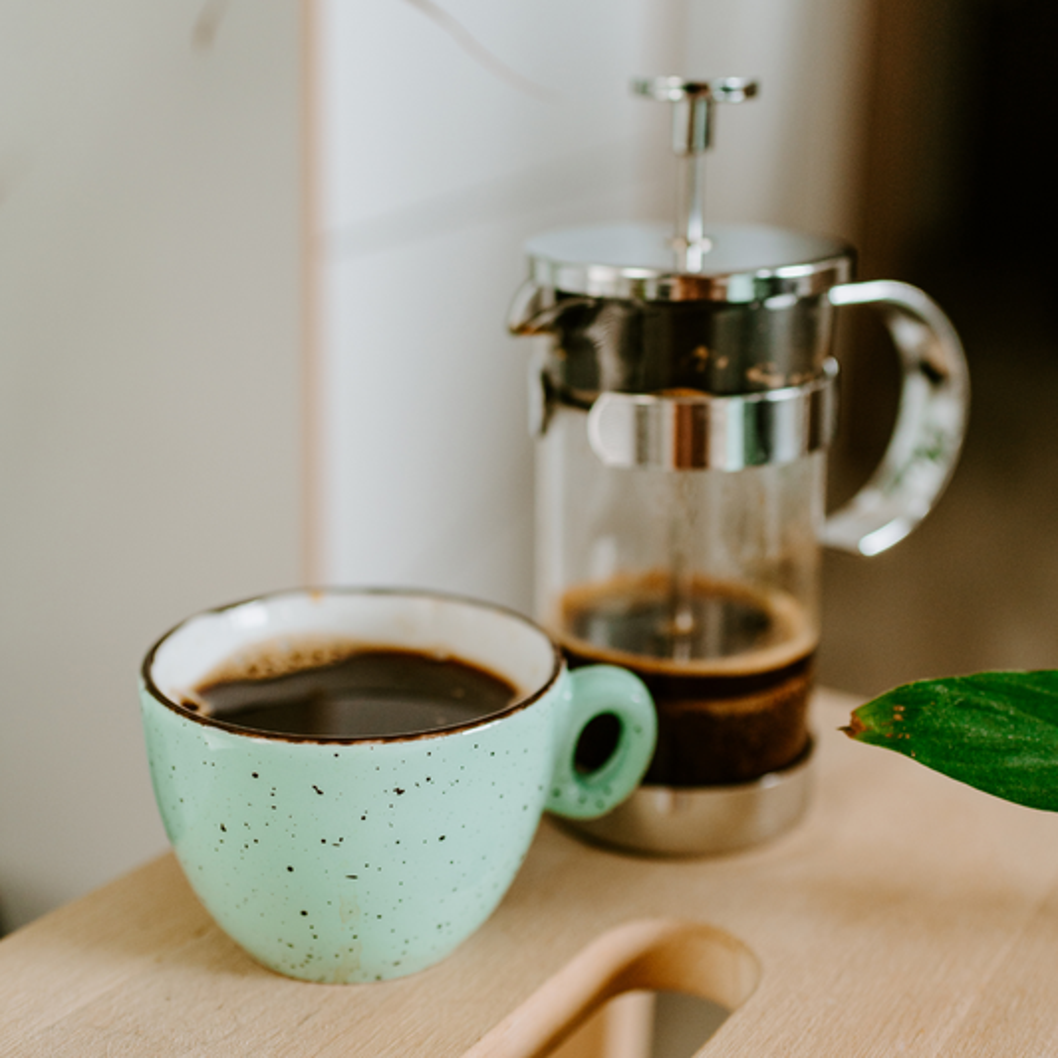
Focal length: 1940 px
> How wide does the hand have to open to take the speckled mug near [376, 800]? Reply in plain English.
Approximately 8.5cm.
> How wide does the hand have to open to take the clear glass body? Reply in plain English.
Approximately 7.8cm.
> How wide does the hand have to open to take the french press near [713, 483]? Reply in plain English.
Approximately 10.3cm.
